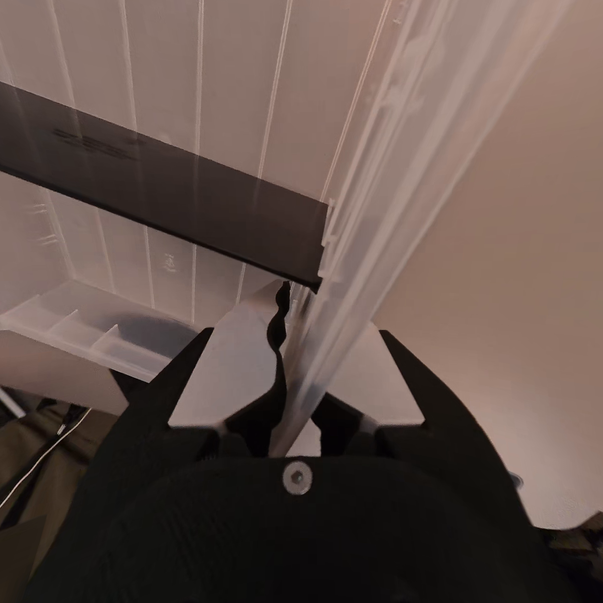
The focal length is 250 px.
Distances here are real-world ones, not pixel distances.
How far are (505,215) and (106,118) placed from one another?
212 millimetres

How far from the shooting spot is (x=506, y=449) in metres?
0.203

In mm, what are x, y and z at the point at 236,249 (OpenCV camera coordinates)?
(-22, -17, 84)

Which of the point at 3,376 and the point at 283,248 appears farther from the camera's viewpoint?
the point at 3,376

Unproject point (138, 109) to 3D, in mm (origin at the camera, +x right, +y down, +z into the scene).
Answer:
(-84, -99, 130)

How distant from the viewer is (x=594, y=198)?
111 millimetres

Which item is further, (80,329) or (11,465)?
(11,465)

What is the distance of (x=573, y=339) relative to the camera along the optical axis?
0.145m

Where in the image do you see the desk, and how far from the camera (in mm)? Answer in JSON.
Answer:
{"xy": [489, 261], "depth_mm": 134}

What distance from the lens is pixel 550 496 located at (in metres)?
0.218

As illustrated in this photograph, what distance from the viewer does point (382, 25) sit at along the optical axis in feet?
0.310

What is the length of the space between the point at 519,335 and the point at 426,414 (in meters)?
0.131

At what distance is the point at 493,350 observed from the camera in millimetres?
161

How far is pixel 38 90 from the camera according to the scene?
0.132 meters

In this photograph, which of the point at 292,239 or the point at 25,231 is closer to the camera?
the point at 292,239

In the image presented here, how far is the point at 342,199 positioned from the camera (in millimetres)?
117

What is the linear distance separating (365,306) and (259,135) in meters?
0.118

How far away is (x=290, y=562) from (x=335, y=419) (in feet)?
0.107
